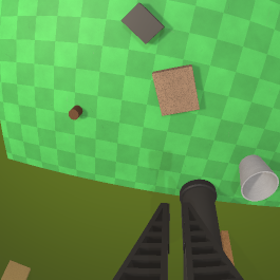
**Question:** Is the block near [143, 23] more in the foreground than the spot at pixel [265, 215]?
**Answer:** Yes.

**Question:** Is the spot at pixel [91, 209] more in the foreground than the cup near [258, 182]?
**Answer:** No.

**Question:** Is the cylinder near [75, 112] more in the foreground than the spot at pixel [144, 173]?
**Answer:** Yes.

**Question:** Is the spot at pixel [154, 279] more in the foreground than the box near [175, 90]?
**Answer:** Yes.

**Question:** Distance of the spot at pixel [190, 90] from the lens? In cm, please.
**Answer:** 38.3 cm.

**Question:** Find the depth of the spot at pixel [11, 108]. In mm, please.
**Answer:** 482 mm.

